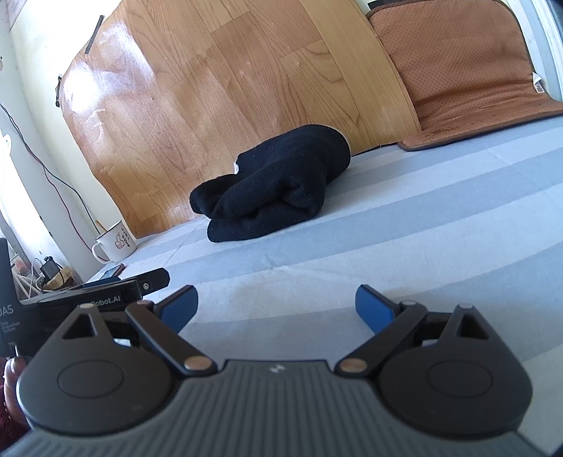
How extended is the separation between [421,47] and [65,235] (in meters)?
1.046

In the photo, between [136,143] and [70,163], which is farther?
[70,163]

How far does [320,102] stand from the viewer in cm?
34.3

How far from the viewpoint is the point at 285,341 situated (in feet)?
0.471

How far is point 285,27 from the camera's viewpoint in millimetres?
307

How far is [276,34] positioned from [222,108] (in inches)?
5.90

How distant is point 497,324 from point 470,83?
0.341 metres

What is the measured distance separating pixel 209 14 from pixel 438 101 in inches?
15.15

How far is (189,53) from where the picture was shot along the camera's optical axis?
360mm

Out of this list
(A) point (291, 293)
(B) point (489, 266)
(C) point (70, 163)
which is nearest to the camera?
(B) point (489, 266)

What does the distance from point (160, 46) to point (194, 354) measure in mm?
522

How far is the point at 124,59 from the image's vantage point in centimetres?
39.6

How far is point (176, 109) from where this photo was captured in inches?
16.27

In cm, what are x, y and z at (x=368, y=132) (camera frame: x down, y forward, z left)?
(-13.6, 34.0, -12.4)

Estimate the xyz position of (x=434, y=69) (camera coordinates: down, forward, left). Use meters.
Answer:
(-0.219, 0.267, -0.211)

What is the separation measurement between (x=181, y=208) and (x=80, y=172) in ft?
1.577

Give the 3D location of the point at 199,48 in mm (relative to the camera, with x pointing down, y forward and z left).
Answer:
(-303, 352, 137)

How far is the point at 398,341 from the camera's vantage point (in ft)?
0.211

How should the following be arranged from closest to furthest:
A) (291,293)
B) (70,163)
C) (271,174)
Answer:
(291,293) < (271,174) < (70,163)

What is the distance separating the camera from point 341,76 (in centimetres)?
31.7

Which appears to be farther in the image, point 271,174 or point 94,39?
point 94,39

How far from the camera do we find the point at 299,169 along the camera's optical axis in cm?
24.2

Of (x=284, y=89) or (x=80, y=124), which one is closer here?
(x=284, y=89)
